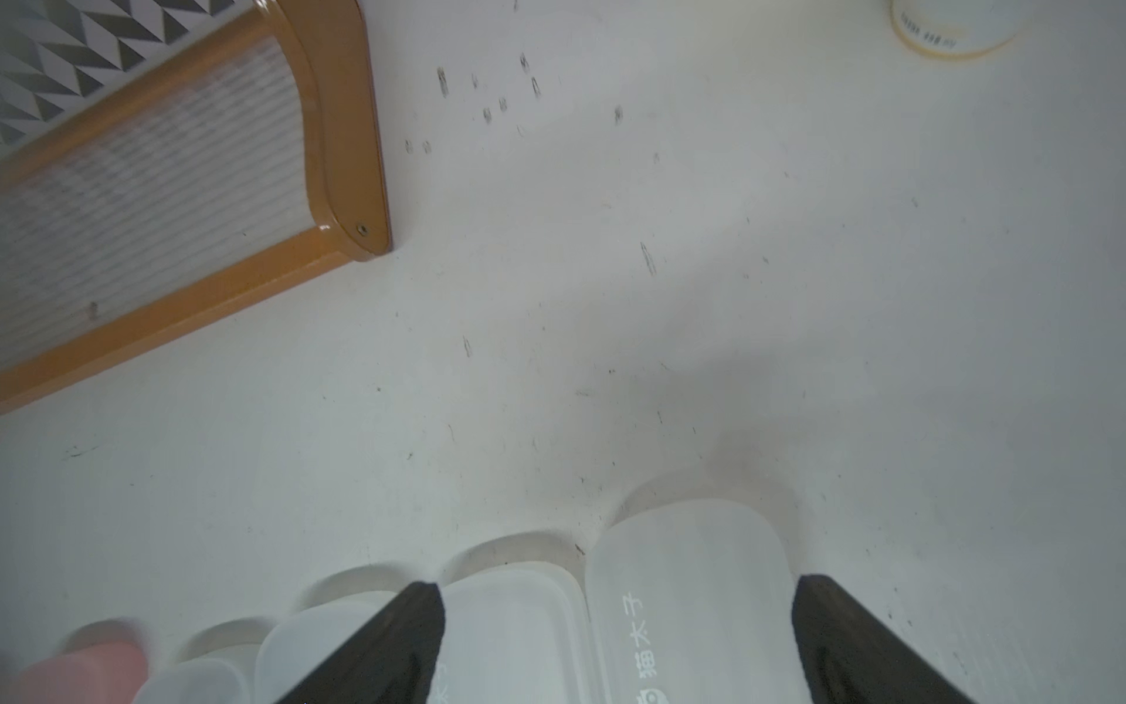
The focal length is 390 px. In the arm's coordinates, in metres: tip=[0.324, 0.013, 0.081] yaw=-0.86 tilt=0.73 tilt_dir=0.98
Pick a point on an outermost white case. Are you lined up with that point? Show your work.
Outermost white case: pixel (688, 579)
Where the gripper would land if lowered vertically: (638, 540)
Error right in the image: about 0.019 m
Error up in the image: about -0.012 m
Image right, in the arm's axes = (cos(yaw), sin(yaw)) = (cos(-0.86), sin(-0.86)) = (0.652, -0.758)
Image up, in the arm's axes = (-sin(yaw), cos(yaw)) = (0.758, 0.652)
Move = error right * image right + error up * image up = 0.019 * (0.652, -0.758) + (-0.012) * (0.758, 0.652) = (0.003, -0.022) m
Goal = tip + move = (0.324, 0.013) + (0.003, -0.022) = (0.327, -0.009) m
Distance to move = sqrt(0.003^2 + (-0.022)^2) = 0.022 m
Lined up (within 0.02 m)? 0.022 >= 0.02, so no
